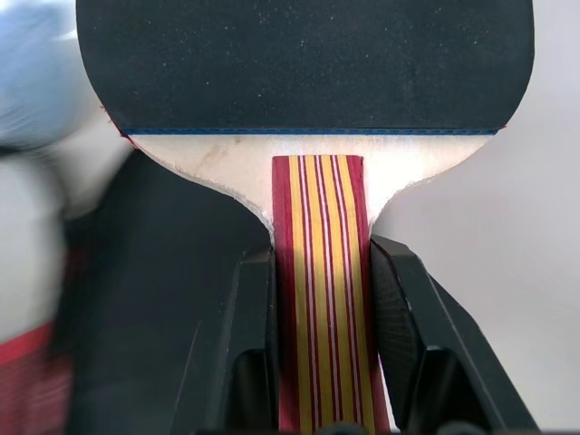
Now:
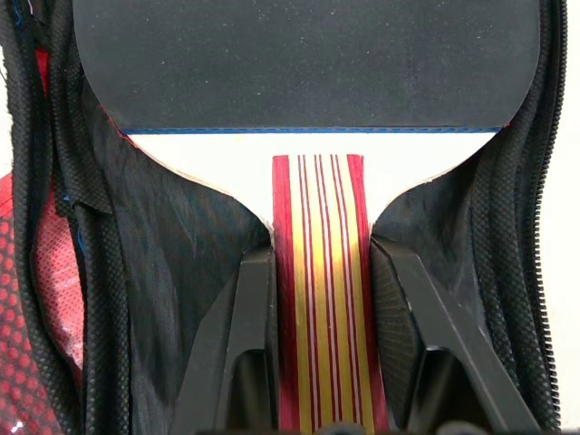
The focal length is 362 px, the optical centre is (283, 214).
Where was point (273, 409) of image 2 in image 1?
on the gripper
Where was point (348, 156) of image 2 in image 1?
moved
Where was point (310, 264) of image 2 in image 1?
moved
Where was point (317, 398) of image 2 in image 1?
moved
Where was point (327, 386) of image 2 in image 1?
moved
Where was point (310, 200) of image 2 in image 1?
moved
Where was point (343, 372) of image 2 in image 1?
moved
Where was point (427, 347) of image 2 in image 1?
on the gripper
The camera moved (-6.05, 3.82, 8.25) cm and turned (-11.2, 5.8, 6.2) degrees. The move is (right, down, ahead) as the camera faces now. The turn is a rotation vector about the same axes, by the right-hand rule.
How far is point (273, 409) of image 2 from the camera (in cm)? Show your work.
Same point in image 1: it moves with the camera, so can't triangulate
Estimated depth ≈ 6.8 cm
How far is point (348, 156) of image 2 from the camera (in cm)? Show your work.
Same point in image 1: it moved, so can't triangulate
Estimated depth ≈ 9.9 cm
